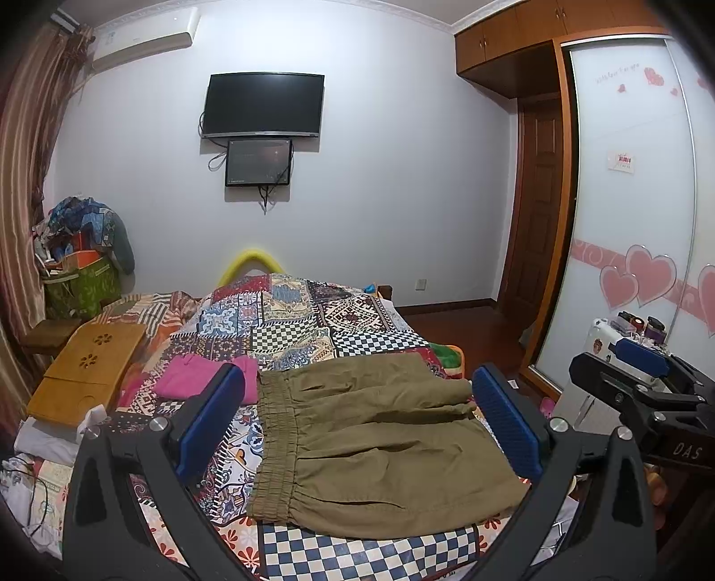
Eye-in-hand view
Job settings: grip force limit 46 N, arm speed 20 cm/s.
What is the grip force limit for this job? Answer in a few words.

46 N

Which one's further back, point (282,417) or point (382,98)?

Point (382,98)

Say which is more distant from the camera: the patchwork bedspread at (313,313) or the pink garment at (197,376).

The patchwork bedspread

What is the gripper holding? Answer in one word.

Nothing

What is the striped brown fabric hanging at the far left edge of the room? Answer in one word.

Curtain

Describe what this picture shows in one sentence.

A gripper with open jaws is in front of a bed with a patterned cover and folded clothes on it, in a bedroom with screens on the wall and a wardrobe to the right.

